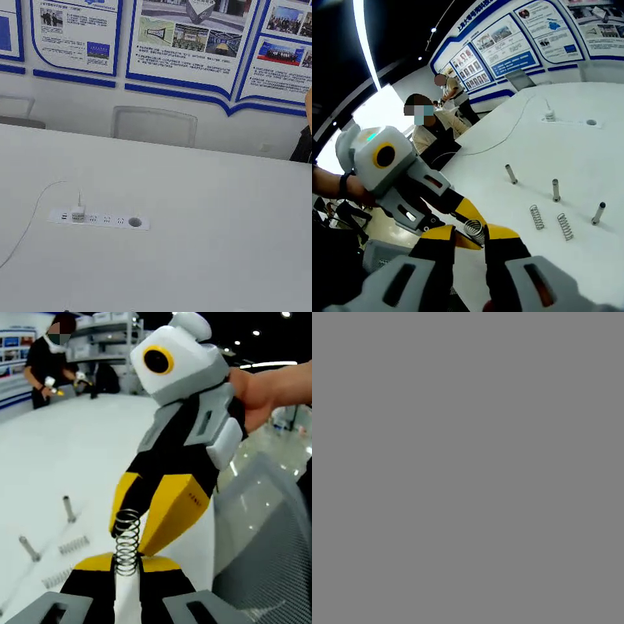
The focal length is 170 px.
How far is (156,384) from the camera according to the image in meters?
0.138

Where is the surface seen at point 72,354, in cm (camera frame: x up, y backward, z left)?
(185.5, -195.4, 120.1)

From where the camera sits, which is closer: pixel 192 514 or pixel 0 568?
pixel 192 514

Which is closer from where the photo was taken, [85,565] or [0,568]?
[85,565]

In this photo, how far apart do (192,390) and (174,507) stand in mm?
99

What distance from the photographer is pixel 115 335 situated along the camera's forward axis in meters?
2.884

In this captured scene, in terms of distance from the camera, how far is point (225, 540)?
0.978 feet

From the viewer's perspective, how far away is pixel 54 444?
1.682ft

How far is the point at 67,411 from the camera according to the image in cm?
93.6

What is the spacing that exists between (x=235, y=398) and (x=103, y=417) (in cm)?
82.7

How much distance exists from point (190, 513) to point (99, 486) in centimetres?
31.2

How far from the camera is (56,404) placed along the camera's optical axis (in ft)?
3.757

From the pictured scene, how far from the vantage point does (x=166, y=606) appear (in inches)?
1.91

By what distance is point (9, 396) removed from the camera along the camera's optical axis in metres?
1.457

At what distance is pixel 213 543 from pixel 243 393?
0.821 feet

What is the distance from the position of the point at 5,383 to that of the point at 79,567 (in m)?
2.534

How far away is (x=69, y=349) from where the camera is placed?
1901mm

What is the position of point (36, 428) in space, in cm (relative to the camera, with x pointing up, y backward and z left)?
(20.2, -63.9, 56.4)

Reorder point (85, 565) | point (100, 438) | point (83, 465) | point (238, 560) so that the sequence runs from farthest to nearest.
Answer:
point (100, 438) → point (83, 465) → point (238, 560) → point (85, 565)

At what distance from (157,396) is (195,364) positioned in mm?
54

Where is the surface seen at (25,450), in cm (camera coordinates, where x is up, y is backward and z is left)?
(6.8, -45.3, 45.2)

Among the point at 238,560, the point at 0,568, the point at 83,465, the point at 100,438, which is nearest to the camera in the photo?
the point at 0,568

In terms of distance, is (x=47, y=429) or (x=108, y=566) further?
(x=47, y=429)
